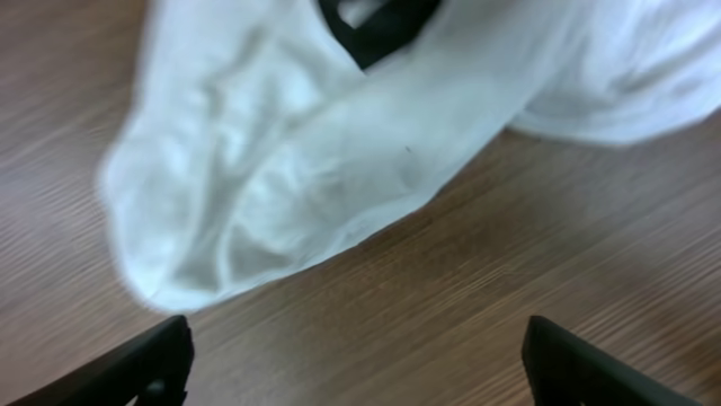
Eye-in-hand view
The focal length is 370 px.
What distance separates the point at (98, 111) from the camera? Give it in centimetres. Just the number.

14.8

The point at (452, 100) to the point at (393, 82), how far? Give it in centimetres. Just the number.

3.0

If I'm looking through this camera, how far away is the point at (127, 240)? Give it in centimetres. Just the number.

16.2

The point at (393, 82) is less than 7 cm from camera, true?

Nope.

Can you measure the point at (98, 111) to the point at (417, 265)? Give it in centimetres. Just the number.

16.1

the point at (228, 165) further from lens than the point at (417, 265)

Nope.

